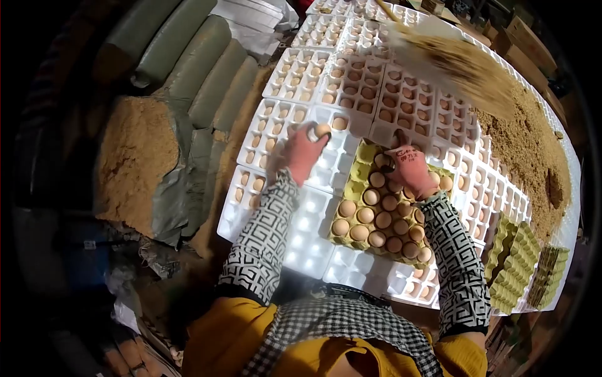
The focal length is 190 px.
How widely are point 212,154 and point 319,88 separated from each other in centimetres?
97.5

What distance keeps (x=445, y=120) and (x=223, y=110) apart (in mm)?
1322

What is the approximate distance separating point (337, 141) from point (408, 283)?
466 mm

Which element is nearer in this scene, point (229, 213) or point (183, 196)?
point (229, 213)

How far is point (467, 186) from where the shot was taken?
429 millimetres

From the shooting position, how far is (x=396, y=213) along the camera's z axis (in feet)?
1.465

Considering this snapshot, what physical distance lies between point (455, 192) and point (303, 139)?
46.3cm

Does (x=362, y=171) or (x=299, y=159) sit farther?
(x=362, y=171)

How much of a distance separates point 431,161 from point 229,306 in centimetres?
58.4

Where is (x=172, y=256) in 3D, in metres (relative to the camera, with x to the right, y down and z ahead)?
(-1.036, 0.496, 1.205)

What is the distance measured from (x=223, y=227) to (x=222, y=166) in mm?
860

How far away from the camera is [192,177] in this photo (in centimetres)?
97.1

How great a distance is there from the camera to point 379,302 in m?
0.430

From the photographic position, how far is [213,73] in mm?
937

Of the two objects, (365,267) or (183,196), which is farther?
(183,196)

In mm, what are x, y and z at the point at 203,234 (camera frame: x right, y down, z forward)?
(-804, 326, 1379)

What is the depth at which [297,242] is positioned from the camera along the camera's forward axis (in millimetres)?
560

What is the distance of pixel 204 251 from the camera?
135.8 centimetres

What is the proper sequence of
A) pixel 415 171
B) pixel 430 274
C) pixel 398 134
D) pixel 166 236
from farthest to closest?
pixel 166 236
pixel 430 274
pixel 398 134
pixel 415 171

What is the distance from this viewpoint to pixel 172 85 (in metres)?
0.708

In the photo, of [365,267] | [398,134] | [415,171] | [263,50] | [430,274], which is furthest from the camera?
[263,50]

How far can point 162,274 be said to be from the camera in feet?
3.826

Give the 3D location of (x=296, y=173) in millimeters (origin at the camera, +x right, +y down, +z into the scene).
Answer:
(-14, -42, 399)
